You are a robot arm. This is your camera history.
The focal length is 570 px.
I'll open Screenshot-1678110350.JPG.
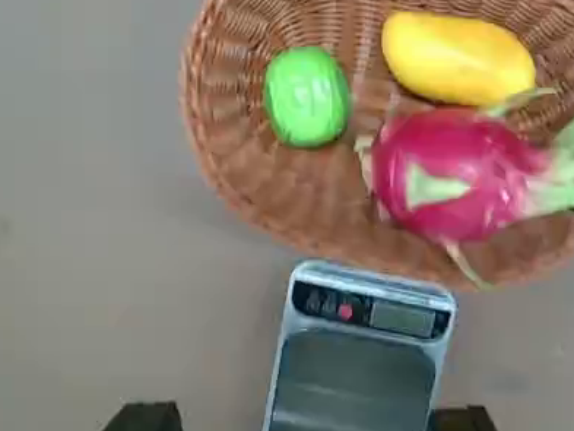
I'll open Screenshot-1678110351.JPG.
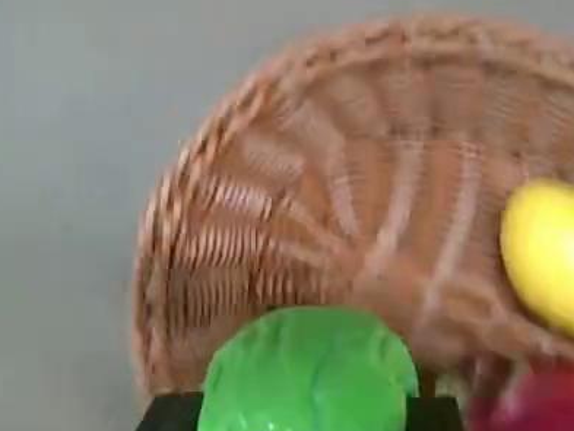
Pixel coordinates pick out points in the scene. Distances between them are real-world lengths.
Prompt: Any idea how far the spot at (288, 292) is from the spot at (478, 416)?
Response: About 11.2 cm, straight-line.

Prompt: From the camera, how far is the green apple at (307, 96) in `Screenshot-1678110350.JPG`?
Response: 41.1 cm from the camera.

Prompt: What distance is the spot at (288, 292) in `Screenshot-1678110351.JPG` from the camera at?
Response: I'd estimate 28.7 cm.

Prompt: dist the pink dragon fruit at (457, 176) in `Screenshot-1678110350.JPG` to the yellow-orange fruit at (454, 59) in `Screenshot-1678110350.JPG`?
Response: Around 9.8 cm, point to point.

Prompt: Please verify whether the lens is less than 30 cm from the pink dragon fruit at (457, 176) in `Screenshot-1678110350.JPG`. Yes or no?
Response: no

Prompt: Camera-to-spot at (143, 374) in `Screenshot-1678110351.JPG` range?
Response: Depth: 23.0 cm.

